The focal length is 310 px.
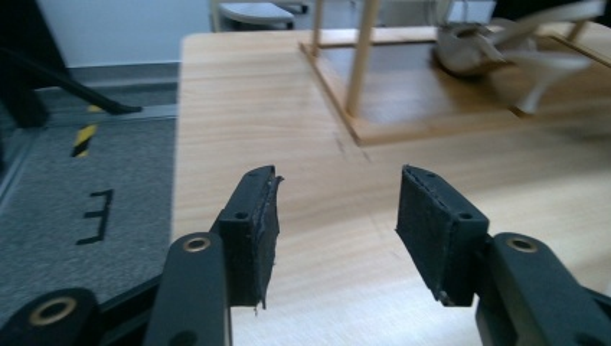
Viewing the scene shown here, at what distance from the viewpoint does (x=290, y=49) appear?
1.458 feet

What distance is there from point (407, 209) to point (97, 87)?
5.644ft

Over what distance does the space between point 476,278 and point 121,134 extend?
4.636 feet

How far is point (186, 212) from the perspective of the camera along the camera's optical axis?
0.777ft

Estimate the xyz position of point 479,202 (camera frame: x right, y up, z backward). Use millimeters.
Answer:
(146, -25, -263)

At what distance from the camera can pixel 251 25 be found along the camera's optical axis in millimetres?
1924

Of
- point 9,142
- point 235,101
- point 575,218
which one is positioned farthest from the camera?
point 9,142

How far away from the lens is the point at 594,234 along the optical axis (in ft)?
0.811

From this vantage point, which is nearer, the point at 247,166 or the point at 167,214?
the point at 247,166

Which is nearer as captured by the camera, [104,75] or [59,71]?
[59,71]

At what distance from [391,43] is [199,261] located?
48.3 cm

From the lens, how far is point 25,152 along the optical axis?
1140 millimetres

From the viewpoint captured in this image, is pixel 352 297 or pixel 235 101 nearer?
pixel 352 297

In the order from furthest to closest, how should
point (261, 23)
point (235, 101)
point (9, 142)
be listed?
1. point (261, 23)
2. point (9, 142)
3. point (235, 101)

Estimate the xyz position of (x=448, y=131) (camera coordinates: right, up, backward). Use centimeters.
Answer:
(14.9, 4.3, -32.5)

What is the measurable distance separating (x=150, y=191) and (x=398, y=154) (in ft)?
3.181

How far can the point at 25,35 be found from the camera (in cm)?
108.6

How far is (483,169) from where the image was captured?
29.3 cm

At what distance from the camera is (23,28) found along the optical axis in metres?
1.072

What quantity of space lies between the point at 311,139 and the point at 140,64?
1475 mm

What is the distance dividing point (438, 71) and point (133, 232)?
0.922m

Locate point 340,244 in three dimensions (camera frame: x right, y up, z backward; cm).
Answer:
(2.5, -5.1, -22.6)

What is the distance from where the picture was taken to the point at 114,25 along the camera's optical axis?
4.358 ft
